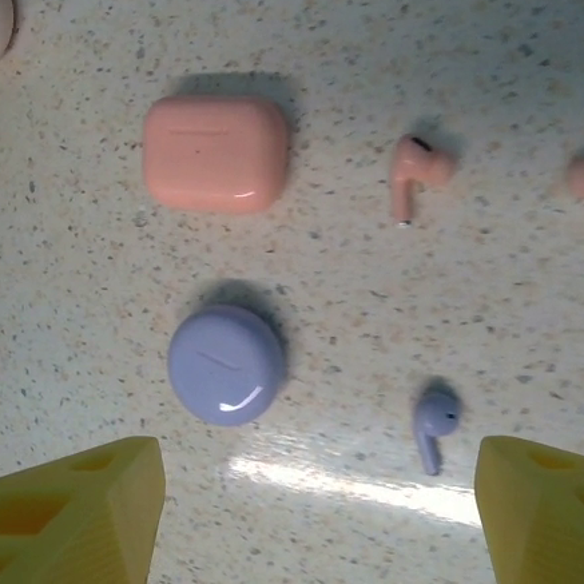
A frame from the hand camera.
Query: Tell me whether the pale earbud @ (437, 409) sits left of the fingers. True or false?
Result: False
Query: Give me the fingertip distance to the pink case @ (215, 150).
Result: 13.3 cm
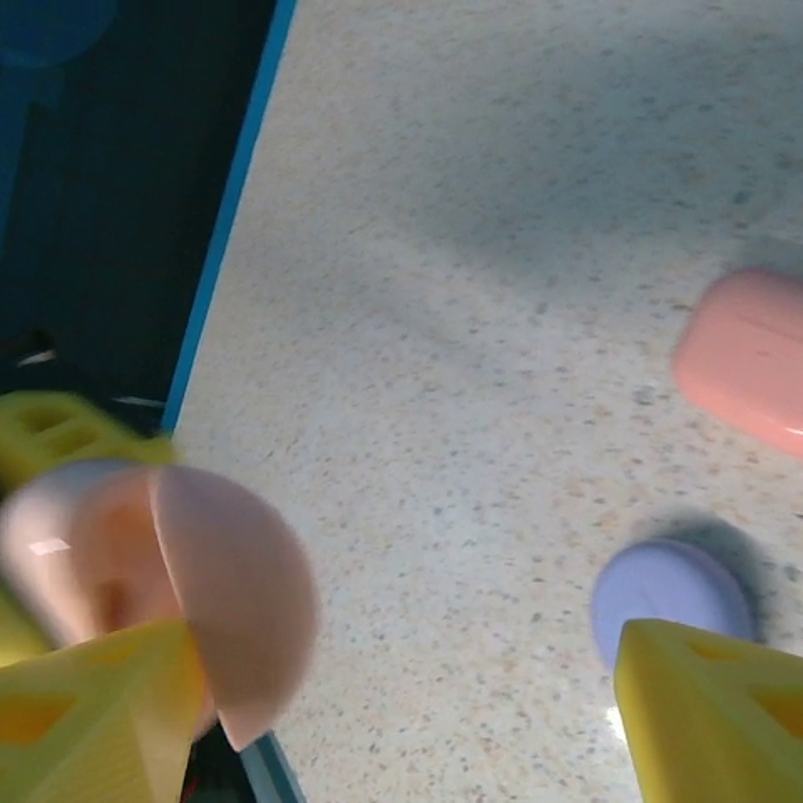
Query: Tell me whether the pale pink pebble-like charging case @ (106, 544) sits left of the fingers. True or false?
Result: True
